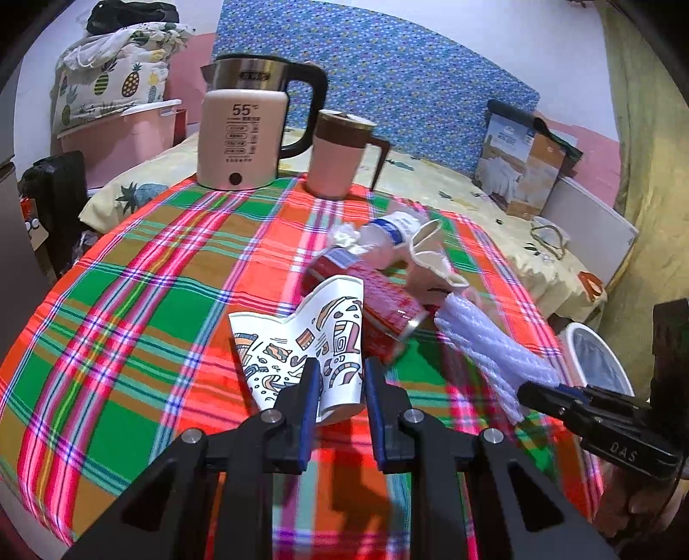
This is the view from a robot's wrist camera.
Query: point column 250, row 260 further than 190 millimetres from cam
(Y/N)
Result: Y
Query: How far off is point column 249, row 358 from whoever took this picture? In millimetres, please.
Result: 135 millimetres
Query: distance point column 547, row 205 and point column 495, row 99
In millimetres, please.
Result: 715 millimetres
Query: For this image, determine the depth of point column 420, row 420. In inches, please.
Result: 3.0 inches
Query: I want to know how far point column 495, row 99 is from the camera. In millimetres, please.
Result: 1055 millimetres
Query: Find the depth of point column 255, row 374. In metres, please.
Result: 0.130 metres
